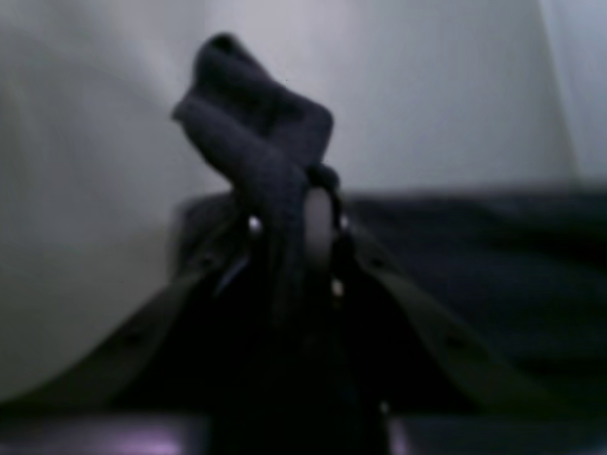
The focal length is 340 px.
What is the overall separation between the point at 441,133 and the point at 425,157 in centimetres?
1.9

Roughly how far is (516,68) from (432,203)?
0.379ft

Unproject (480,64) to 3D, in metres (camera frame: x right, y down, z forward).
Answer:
(0.118, -0.109, 0.233)

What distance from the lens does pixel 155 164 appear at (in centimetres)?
23.3

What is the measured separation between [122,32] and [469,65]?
0.255 metres

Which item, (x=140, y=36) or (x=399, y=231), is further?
(x=140, y=36)

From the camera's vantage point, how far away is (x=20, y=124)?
0.248m

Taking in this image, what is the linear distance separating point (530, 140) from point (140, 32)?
28.5 centimetres

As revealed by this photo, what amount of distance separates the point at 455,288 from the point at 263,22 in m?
0.224

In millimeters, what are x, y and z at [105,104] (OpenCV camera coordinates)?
(-145, -90, 247)

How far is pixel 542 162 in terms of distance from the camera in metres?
0.215

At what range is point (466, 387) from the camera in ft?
0.176

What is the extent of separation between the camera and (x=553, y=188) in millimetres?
211

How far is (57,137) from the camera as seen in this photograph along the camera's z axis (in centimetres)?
24.3

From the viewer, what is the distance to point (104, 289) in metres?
0.216

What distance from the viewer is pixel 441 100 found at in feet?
0.751

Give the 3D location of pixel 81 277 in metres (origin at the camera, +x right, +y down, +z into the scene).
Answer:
(-0.145, 0.033, 0.219)

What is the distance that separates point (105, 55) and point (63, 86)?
39mm

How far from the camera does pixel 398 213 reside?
0.204m
